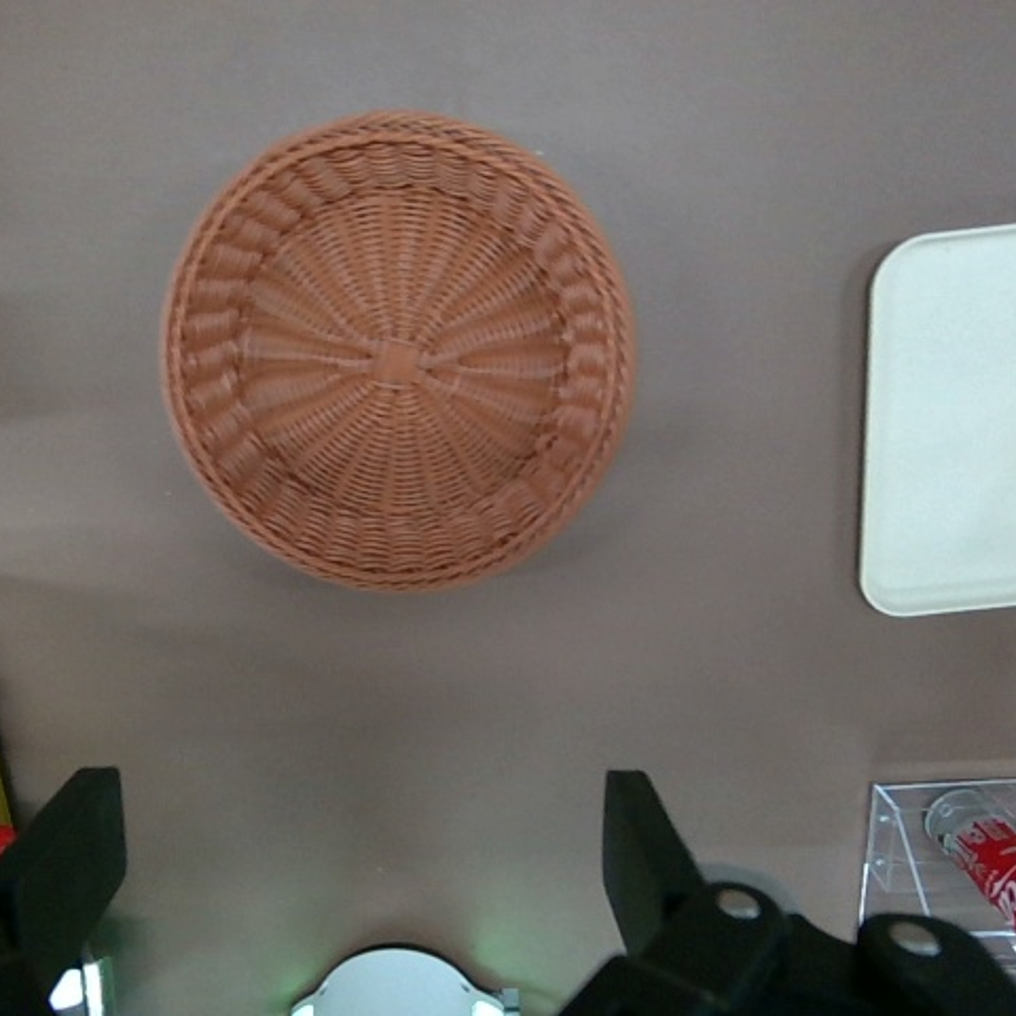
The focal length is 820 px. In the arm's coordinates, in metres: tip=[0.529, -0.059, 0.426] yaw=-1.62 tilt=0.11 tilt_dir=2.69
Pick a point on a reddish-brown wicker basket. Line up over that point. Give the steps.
Reddish-brown wicker basket: pixel (398, 327)
Where the gripper would land: (435, 436)
Gap right in the image: about -0.024 m
Gap up in the image: about 0.073 m
Image right, in the arm's axes = (cos(yaw), sin(yaw)) = (cos(-1.62), sin(-1.62)) = (-0.049, -0.999)
Image up, in the arm's axes = (-sin(yaw), cos(yaw)) = (0.999, -0.049)
Move = gap right * image right + gap up * image up = -0.024 * (-0.049, -0.999) + 0.073 * (0.999, -0.049) = (0.074, 0.020) m
New position = tip + move = (0.529, -0.059) + (0.074, 0.020) = (0.603, -0.039) m
Distance to move = sqrt(0.074^2 + 0.020^2) = 0.077 m
Lined up before moving (within 0.02 m)? 0.077 >= 0.02, so no
